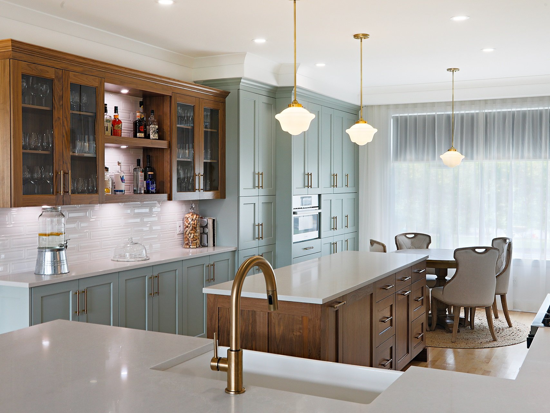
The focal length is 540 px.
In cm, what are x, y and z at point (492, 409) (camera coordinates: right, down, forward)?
(52, 48, 129)

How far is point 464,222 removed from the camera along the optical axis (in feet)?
22.5

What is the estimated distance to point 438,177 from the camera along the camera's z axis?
701 centimetres

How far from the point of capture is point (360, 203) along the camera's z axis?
7.48m

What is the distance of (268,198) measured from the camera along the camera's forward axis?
5.71m

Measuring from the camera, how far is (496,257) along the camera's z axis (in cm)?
501

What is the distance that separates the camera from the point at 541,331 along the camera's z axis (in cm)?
215

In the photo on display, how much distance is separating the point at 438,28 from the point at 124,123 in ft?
8.74

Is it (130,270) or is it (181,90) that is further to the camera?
(181,90)

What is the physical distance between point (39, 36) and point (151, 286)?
77.6 inches

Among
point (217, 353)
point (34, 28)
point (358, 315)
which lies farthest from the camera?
point (34, 28)

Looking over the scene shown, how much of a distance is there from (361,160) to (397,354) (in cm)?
403

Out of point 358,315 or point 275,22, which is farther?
point 275,22

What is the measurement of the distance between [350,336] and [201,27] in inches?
103

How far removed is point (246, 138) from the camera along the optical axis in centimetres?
531

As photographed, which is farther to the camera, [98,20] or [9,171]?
[98,20]

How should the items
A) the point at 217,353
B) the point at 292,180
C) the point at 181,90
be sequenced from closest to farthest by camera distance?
the point at 217,353 < the point at 181,90 < the point at 292,180

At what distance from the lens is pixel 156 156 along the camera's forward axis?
15.4 feet

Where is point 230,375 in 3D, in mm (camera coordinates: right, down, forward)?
(-111, 422, 1353)

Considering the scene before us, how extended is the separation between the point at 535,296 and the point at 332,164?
2.94 m

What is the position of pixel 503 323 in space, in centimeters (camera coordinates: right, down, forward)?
(251, 128, 593)

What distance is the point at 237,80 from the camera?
16.9 feet

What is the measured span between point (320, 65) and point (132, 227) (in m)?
2.55
